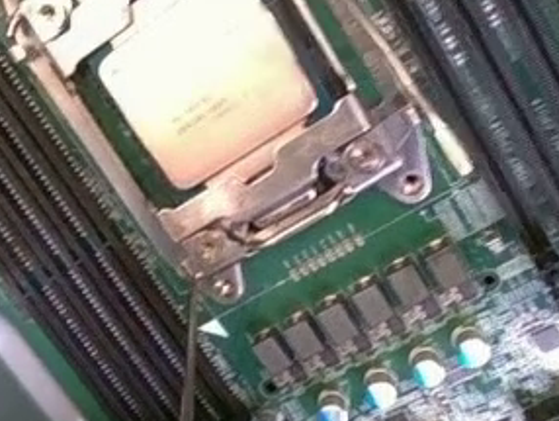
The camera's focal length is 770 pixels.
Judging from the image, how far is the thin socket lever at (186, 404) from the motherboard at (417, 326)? 6.7 centimetres
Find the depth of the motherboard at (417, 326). 20.4 centimetres
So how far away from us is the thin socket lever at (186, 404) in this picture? 21.1 centimetres
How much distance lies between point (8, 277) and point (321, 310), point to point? 8.9 centimetres
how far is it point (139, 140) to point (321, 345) 7.2 centimetres
